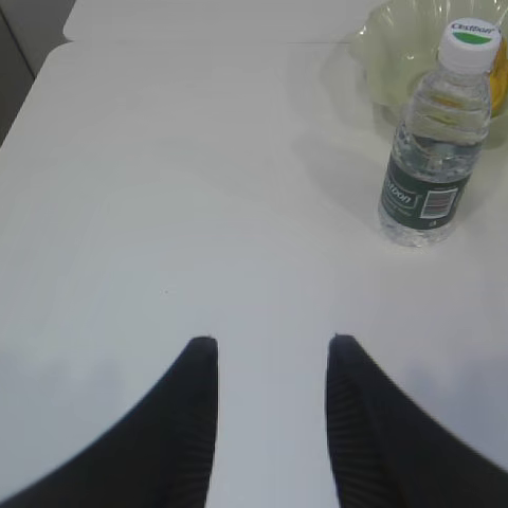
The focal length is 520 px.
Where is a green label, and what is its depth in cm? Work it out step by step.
Location: (422, 205)
Edges: (382, 188), (456, 206)
Apparent size = √((456 - 382)² + (206 - 188)²) = 76 px
Physical size ≈ 5.4 cm
Depth = focal length · physical size / apparent size = 520 · 5.4 / 76 = 36.9 cm
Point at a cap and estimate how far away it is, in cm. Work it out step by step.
Location: (471, 41)
Edges: (442, 37), (495, 55)
Apparent size = √((495 - 442)² + (55 - 37)²) = 56 px
Physical size ≈ 3.0 cm
Depth = focal length · physical size / apparent size = 520 · 3.0 / 56 = 27.9 cm
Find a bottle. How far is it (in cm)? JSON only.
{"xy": [441, 132], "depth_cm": 33.0}
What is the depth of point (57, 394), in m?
0.36
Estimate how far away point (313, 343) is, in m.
0.37
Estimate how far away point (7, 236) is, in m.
0.44
